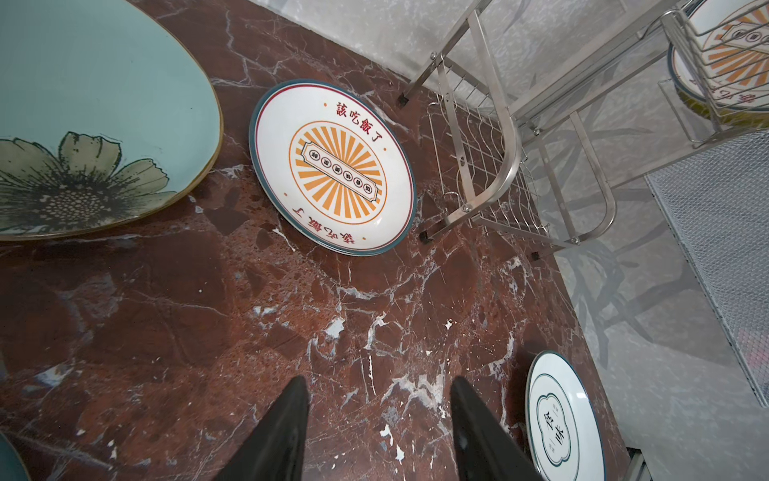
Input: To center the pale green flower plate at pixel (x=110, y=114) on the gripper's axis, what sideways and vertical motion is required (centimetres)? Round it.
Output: left 20 centimetres; up 8 centimetres
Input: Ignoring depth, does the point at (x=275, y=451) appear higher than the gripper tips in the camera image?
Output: no
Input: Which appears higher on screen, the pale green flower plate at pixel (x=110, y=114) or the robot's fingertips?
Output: the pale green flower plate at pixel (x=110, y=114)
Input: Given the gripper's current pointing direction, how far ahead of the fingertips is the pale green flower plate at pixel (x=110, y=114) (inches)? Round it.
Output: roughly 6 inches
